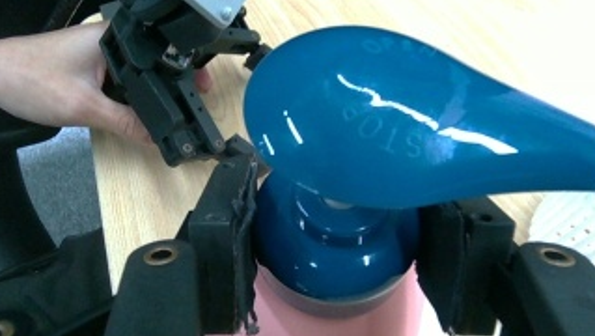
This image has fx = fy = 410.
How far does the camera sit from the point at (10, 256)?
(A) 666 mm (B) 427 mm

B

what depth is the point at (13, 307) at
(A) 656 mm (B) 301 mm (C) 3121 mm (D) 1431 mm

B

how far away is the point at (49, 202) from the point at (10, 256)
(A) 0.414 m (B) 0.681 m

B

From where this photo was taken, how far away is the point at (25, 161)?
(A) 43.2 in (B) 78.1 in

A

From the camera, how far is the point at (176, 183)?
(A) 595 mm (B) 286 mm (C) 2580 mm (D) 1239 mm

B

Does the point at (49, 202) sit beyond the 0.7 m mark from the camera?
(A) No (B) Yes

B

